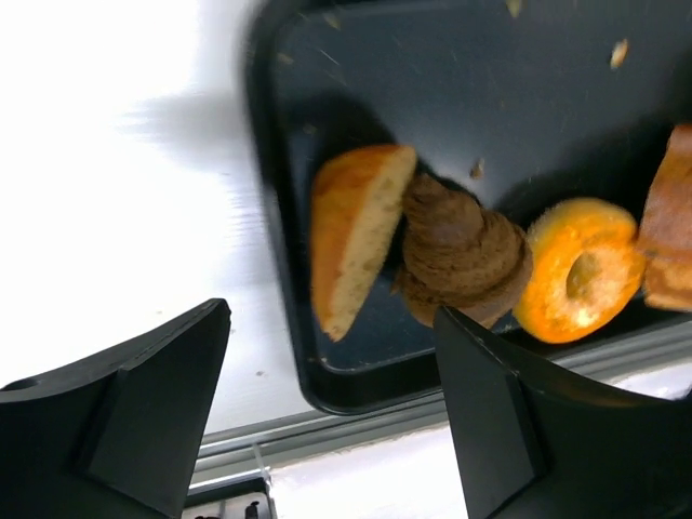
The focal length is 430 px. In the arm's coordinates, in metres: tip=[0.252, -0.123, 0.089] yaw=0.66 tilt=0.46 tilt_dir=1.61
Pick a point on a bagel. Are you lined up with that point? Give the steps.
Bagel: pixel (587, 275)
Spot straight below the gripper: (294, 230)
Error right in the picture ≈ 0.175 m
Error up in the picture ≈ -0.045 m
Picture right, in the arm's axes = (cos(yaw), sin(yaw)) = (cos(0.66), sin(0.66)) = (0.790, 0.613)
Picture up, in the arm's axes = (-sin(yaw), cos(yaw)) = (-0.613, 0.790)
Move = error right × picture right + error up × picture up = 0.175 × (0.790, 0.613) + (-0.045) × (-0.613, 0.790) = (0.166, 0.072) m
New position = tip + move = (0.252, -0.123) + (0.166, 0.072) = (0.418, -0.051) m
Length of the move = √(0.166² + 0.072²) = 0.181 m
Lined up (within 0.02 m)? 0.181 ≥ 0.02, so no
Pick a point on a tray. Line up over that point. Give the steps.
Tray: pixel (467, 81)
Spot straight below the gripper: (294, 230)
Error right in the picture ≈ 0.089 m
Error up in the picture ≈ 0.065 m
Picture right, in the arm's axes = (cos(yaw), sin(yaw)) = (cos(0.66), sin(0.66)) = (0.790, 0.613)
Picture up, in the arm's axes = (-sin(yaw), cos(yaw)) = (-0.613, 0.790)
Move = error right × picture right + error up × picture up = 0.089 × (0.790, 0.613) + 0.065 × (-0.613, 0.790) = (0.030, 0.106) m
New position = tip + move = (0.252, -0.123) + (0.030, 0.106) = (0.282, -0.017) m
Length of the move = √(0.030² + 0.106²) = 0.110 m
Lined up before the move (within 0.02 m)? 0.110 ≥ 0.02, so no
